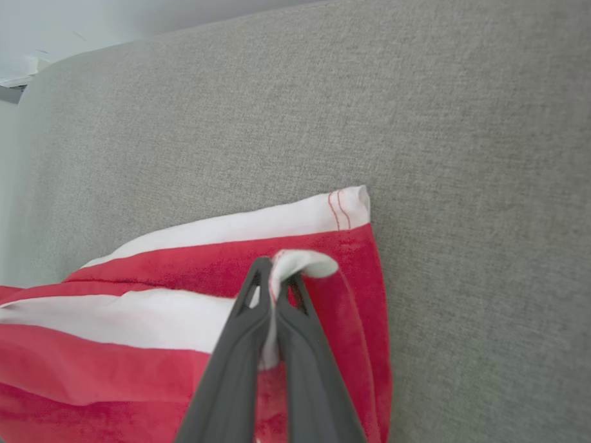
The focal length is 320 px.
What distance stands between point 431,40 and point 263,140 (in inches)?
4.04

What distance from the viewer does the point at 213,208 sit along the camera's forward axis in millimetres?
213

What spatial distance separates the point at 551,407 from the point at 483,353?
2.6 centimetres

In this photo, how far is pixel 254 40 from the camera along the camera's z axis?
0.225 meters

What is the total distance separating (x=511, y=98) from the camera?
12.9 cm

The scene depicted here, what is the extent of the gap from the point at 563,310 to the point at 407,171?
0.078m

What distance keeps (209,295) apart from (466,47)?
0.169 metres

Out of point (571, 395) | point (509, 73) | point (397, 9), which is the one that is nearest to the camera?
point (571, 395)

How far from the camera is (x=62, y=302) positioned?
0.615ft

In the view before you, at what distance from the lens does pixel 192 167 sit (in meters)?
0.228

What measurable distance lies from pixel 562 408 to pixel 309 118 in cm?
16.9

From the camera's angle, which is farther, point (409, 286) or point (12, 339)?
point (12, 339)

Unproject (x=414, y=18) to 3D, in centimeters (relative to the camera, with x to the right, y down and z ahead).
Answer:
(5.6, -9.6, 15.9)

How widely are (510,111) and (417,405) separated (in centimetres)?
12.4

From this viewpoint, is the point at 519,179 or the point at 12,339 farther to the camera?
the point at 12,339

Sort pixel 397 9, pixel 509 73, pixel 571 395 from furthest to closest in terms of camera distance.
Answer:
pixel 397 9, pixel 509 73, pixel 571 395

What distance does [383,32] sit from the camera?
16.8cm

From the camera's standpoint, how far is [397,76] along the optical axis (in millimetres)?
158

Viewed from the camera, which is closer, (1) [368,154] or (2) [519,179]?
(2) [519,179]

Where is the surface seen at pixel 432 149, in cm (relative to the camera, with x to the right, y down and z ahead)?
(5.9, -3.1, 14.3)

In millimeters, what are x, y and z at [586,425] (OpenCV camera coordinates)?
(96, 67, 99)

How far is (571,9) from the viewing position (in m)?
0.122

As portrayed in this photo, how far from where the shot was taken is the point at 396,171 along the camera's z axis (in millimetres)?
151
